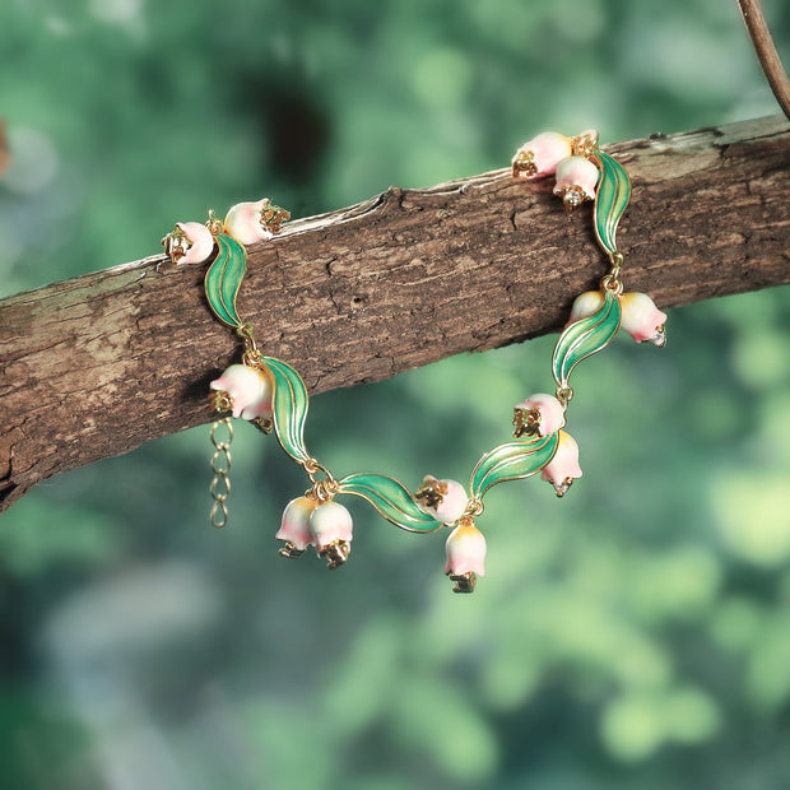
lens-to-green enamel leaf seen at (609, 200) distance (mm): 265
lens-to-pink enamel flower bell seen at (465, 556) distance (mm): 262
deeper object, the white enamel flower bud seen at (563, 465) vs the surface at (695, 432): surface at (695, 432)
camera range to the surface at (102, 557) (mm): 357
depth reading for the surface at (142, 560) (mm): 359
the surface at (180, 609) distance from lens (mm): 357
